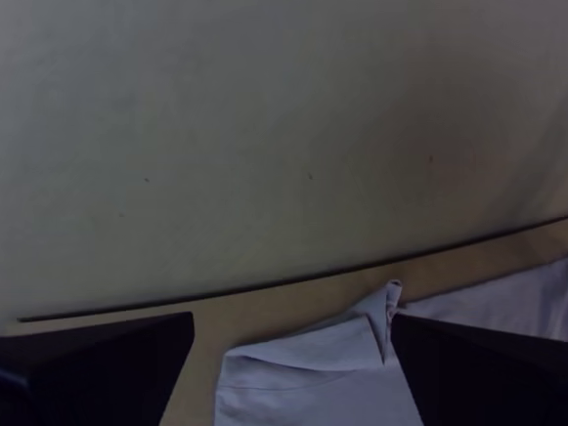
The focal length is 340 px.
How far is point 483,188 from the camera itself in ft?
1.33

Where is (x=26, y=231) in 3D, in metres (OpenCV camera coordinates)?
(-0.277, 0.014, 0.287)

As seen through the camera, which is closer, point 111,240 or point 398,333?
point 398,333

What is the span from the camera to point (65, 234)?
307 mm

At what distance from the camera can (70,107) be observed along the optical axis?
0.23m

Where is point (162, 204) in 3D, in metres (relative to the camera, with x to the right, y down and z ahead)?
(-0.118, -0.009, 0.315)

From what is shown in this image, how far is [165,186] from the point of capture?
0.994 ft

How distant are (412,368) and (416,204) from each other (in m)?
0.34

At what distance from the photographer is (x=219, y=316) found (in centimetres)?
38.3

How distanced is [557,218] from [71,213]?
31.63 inches

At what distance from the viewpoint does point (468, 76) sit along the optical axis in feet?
0.94

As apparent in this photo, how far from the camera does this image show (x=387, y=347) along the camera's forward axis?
356 millimetres

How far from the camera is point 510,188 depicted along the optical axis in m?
0.42

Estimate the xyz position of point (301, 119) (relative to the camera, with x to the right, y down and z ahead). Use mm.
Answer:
(15, -82, 290)

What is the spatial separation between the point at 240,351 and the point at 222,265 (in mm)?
103

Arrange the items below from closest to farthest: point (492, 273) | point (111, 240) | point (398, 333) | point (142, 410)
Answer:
point (142, 410)
point (398, 333)
point (111, 240)
point (492, 273)

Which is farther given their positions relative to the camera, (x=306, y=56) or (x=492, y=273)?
(x=492, y=273)

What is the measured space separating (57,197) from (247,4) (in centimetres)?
24.4

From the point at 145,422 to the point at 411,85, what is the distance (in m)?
0.32

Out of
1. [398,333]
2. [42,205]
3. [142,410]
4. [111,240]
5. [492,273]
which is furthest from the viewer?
[492,273]

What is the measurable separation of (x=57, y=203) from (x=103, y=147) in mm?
85

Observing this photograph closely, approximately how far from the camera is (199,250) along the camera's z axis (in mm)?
369

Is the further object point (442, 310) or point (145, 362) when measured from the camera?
point (442, 310)
